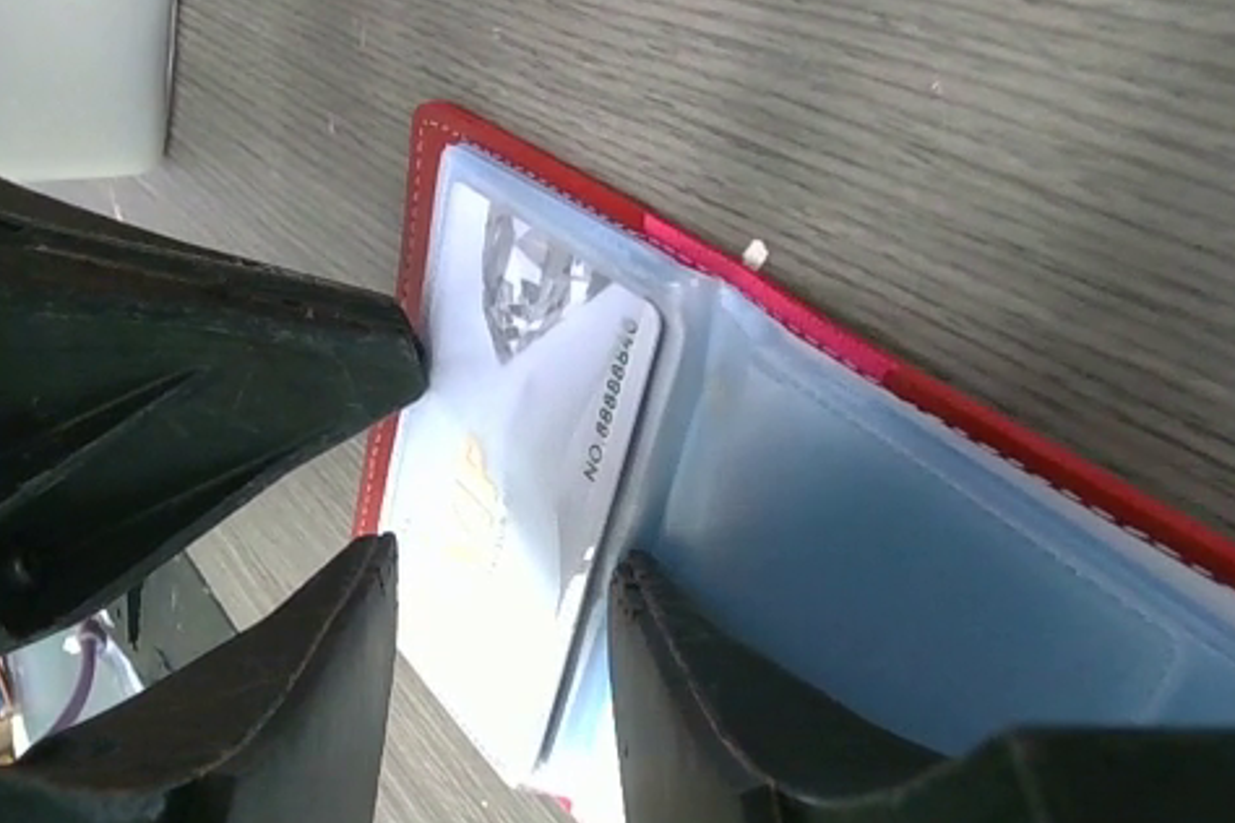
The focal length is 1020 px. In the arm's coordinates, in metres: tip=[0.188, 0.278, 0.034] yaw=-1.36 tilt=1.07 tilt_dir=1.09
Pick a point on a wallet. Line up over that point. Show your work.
Wallet: pixel (631, 397)
Going straight down, the gripper lands at: (577, 543)
Error right in the image: about 0.009 m
Error up in the image: about 0.025 m
Image right, in the arm's axes = (cos(yaw), sin(yaw)) = (cos(-1.36), sin(-1.36)) = (0.209, -0.978)
Image up, in the arm's axes = (-sin(yaw), cos(yaw)) = (0.978, 0.209)
Move = error right * image right + error up * image up = 0.009 * (0.209, -0.978) + 0.025 * (0.978, 0.209) = (0.026, -0.004) m
Target = tip + move = (0.188, 0.278) + (0.026, -0.004) = (0.214, 0.274) m
Length of the move = sqrt(0.026^2 + (-0.004)^2) = 0.026 m
Already lined up (within 0.02 m)? 0.026 >= 0.02, so no
